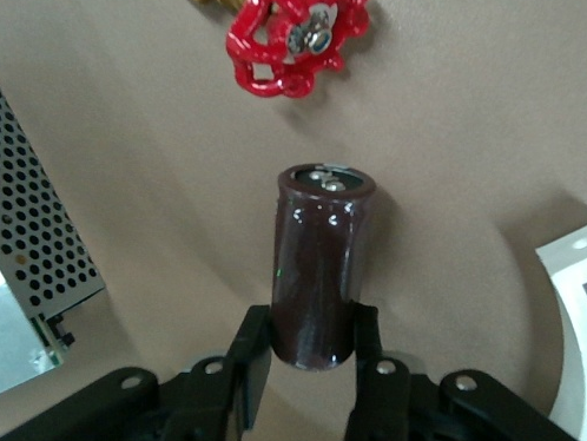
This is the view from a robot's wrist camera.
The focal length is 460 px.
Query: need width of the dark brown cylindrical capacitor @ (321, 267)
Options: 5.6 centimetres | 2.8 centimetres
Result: 2.8 centimetres
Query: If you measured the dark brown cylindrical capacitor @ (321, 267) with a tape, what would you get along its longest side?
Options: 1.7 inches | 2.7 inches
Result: 2.7 inches
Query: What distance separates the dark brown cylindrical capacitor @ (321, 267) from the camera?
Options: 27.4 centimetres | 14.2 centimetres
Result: 14.2 centimetres
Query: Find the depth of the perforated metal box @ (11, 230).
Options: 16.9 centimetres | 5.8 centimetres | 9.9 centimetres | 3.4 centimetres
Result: 16.9 centimetres
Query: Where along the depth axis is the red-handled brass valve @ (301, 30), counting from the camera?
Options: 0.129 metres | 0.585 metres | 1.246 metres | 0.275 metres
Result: 0.129 metres
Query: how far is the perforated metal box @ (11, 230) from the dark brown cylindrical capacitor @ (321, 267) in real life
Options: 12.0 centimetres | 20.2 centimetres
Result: 12.0 centimetres
